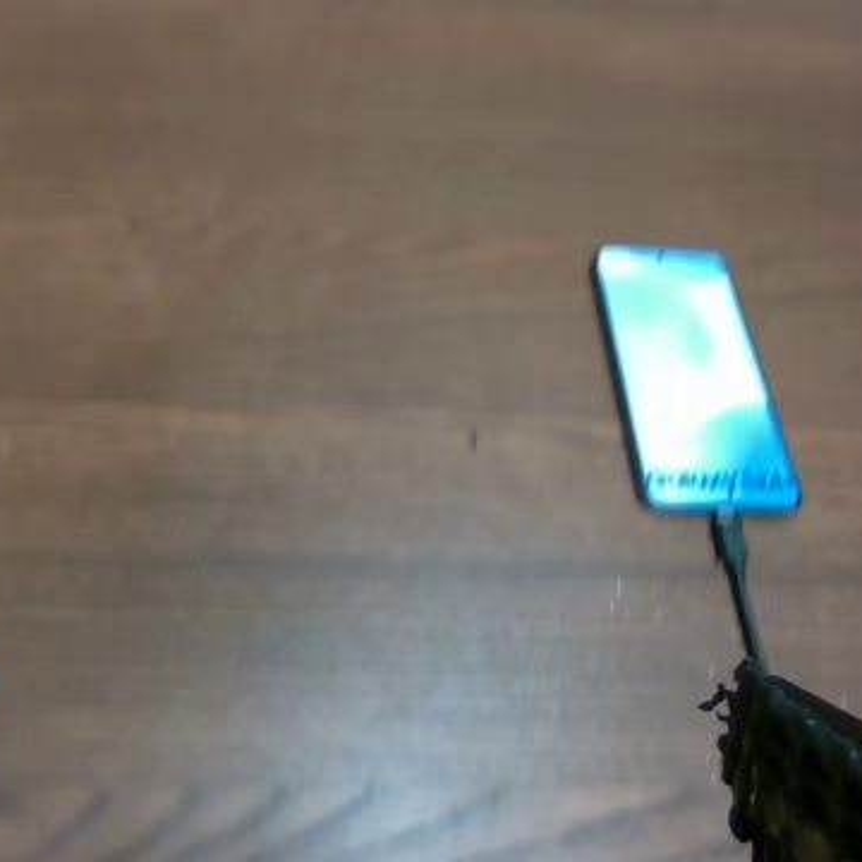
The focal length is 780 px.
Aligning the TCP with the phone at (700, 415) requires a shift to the right.
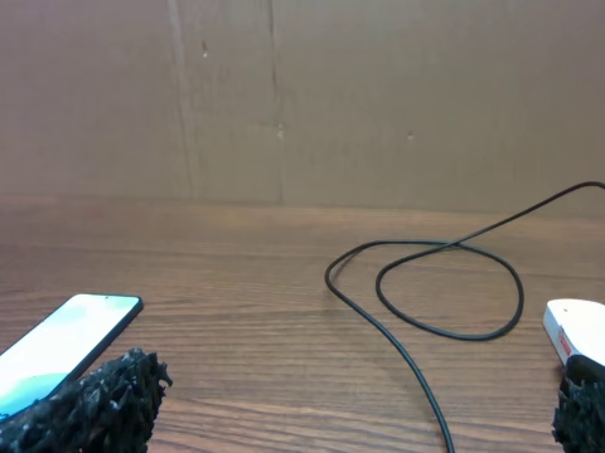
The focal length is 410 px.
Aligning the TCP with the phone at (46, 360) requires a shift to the left.
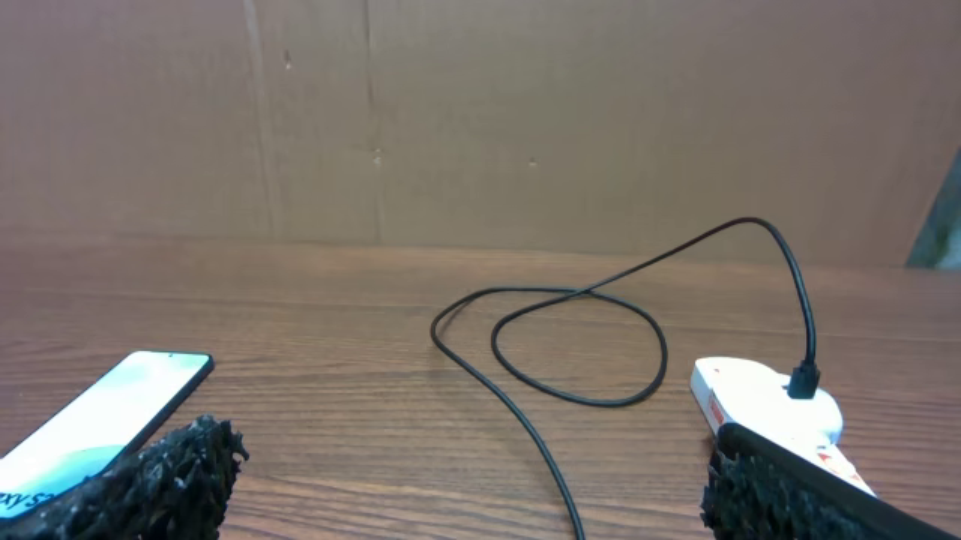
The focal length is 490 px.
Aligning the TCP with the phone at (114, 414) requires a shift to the left.
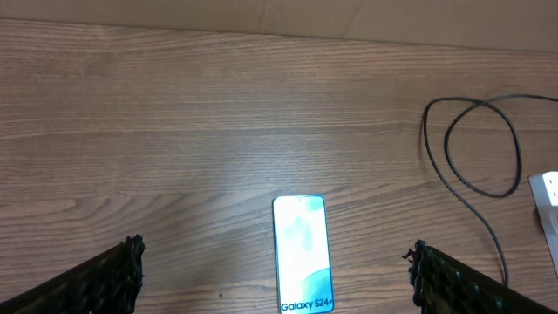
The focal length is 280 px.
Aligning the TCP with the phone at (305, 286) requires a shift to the right.
